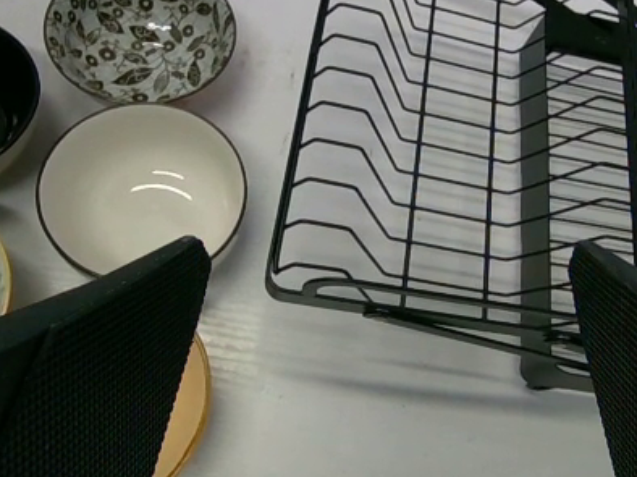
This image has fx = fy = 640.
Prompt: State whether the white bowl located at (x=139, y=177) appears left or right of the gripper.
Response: left

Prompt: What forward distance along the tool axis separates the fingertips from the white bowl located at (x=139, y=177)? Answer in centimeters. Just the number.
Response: 17.5

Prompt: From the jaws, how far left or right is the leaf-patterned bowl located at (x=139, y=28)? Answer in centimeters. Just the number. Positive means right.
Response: -19.6

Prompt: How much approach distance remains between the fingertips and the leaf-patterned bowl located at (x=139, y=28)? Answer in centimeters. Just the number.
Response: 29.1

